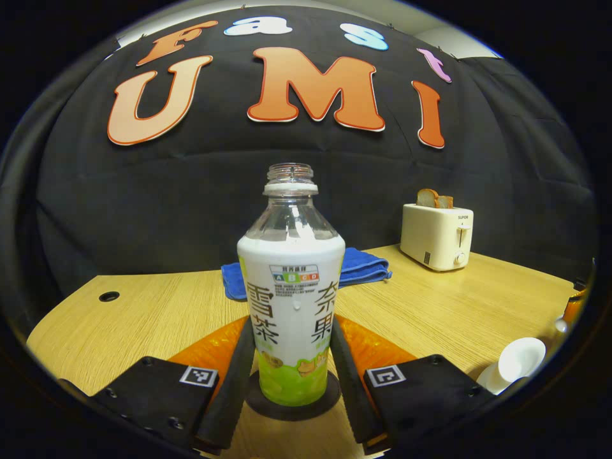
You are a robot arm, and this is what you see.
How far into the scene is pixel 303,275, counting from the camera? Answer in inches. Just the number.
3.6
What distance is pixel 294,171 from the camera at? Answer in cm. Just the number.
10.4
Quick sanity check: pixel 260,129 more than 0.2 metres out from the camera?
yes
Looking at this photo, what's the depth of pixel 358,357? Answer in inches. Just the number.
3.3
